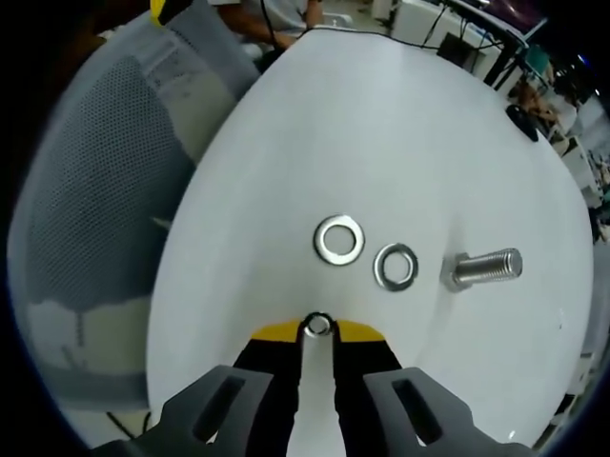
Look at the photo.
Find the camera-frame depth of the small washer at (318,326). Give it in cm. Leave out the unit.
13
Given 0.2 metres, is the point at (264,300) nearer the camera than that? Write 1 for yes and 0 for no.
1
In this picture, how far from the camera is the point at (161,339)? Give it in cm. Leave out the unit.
12
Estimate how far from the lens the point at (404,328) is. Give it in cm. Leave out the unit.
12
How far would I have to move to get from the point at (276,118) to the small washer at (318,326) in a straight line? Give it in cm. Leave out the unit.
18
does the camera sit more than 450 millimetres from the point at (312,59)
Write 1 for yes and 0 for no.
0
